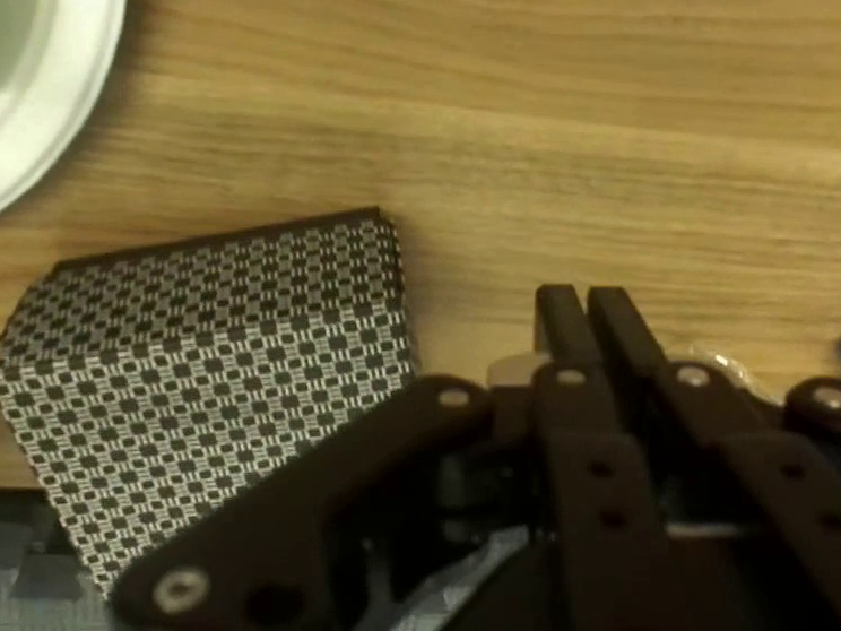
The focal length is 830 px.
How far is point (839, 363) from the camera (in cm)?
33.4
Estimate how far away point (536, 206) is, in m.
0.284
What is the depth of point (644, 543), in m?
0.085
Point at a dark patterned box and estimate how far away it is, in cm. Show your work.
Position in the image: (219, 360)
Endpoints: (30, 465), (385, 218)
Size in pixels = sqrt((385 - 30)**2 + (465 - 218)**2) = 432 px
Physical size ~ 12.4 cm
Depth = focal length * physical size / size in pixels = 830 * 12.4 / 432 = 23.8 cm
